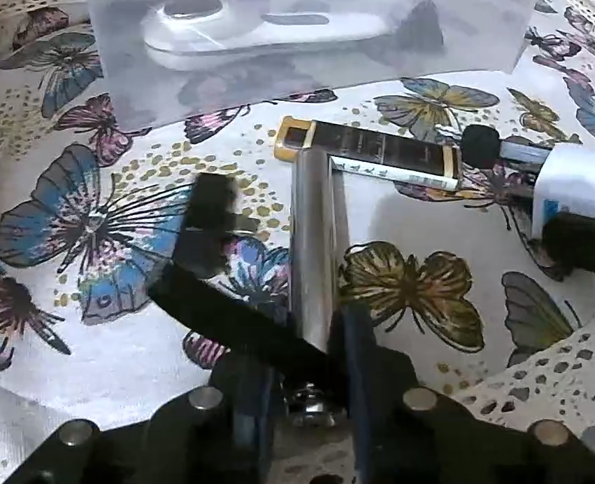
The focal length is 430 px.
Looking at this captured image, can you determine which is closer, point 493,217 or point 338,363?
point 338,363

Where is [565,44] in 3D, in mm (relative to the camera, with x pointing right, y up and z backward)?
(235, 169, -293)

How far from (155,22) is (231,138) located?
61 mm

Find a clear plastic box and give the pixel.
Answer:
[301, 15]

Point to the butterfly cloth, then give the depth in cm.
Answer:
[69,210], 15.3 cm

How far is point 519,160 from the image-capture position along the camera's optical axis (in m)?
0.168

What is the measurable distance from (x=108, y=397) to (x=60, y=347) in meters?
0.024

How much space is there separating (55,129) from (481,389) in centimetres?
21.1

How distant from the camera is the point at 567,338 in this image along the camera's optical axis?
0.126 meters

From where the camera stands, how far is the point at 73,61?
0.220 m

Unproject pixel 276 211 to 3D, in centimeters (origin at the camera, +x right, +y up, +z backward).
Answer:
(-0.8, 1.1, -16.0)

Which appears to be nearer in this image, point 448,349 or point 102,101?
point 448,349

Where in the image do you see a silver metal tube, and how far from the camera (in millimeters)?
[314,238], 140 millimeters

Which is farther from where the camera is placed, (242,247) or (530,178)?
(530,178)

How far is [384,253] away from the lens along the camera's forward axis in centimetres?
15.0

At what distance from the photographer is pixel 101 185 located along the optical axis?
16.3 centimetres

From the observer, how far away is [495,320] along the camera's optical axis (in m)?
0.132

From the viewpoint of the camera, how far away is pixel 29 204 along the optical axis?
15.3 centimetres

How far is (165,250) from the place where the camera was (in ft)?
0.478

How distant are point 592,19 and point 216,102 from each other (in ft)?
1.375
